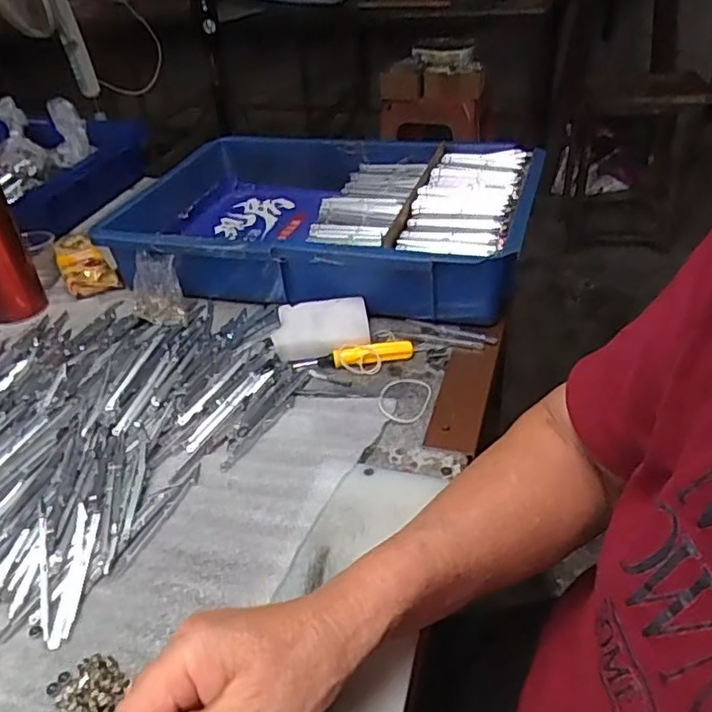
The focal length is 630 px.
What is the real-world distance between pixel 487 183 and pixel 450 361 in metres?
0.21

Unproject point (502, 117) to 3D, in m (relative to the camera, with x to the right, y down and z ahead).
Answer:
(0.384, -0.628, 1.654)

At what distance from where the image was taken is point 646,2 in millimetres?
1692

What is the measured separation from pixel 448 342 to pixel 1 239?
1.457ft

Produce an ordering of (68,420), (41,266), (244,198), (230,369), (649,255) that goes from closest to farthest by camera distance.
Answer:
1. (68,420)
2. (230,369)
3. (41,266)
4. (244,198)
5. (649,255)

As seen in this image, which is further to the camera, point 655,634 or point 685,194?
point 685,194

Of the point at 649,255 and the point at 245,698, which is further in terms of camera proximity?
the point at 649,255

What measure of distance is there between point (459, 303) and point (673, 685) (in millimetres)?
358

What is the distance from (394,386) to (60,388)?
10.59 inches

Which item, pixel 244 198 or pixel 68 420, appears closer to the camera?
pixel 68 420

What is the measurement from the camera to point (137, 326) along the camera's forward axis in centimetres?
60.6

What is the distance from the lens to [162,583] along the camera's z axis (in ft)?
1.25

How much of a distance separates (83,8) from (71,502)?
1.79 metres

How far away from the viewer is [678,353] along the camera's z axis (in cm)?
26.3

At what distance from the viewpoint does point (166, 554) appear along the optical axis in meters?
0.40

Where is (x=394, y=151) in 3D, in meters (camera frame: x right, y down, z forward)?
(0.045, -0.236, 0.726)

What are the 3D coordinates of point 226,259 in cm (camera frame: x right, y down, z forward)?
(-12.2, -9.0, 59.0)

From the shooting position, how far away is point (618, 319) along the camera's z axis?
1538mm

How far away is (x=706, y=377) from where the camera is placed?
0.24 m

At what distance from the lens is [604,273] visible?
1.63m

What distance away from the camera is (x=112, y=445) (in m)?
0.46

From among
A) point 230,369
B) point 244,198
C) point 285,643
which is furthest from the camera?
point 244,198

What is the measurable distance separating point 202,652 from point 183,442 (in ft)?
0.78
